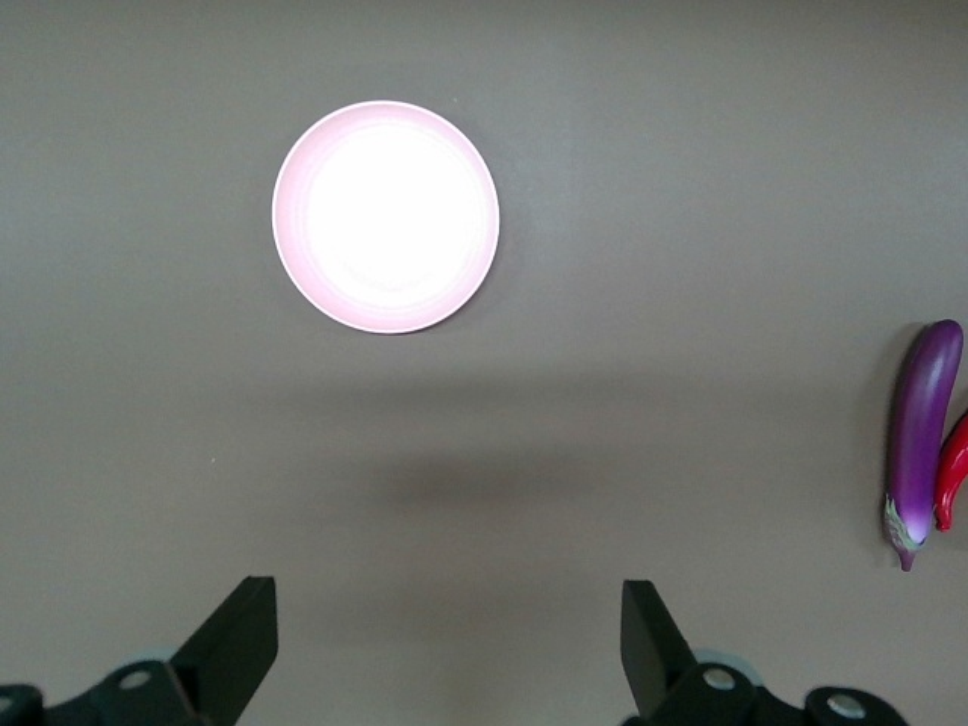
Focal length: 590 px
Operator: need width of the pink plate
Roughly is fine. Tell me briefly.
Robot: Probably around 198 mm.
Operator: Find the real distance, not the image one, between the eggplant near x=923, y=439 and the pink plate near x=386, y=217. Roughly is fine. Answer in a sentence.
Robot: It comes to 539 mm.
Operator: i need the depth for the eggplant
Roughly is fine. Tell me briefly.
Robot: Around 545 mm.
